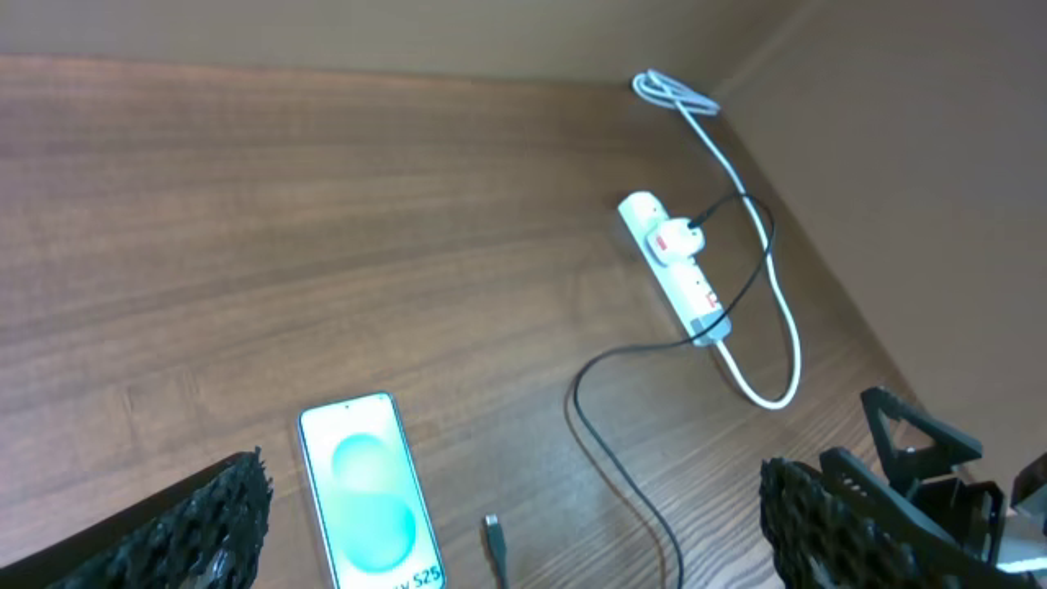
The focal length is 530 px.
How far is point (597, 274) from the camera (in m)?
0.604
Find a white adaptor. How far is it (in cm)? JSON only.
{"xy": [671, 242], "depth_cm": 61.4}
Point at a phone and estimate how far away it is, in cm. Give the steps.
Position in the image: (377, 526)
Edges: (318, 512), (419, 487)
Span in pixels = √((419 − 318)² + (512 − 487)²) = 104 px
Real span ≈ 7.0 cm
Distance from the camera = focal length × real span / span in pixels = 530 × 7.0 / 104 = 35.7 cm
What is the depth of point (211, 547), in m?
0.080
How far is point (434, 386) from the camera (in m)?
0.441
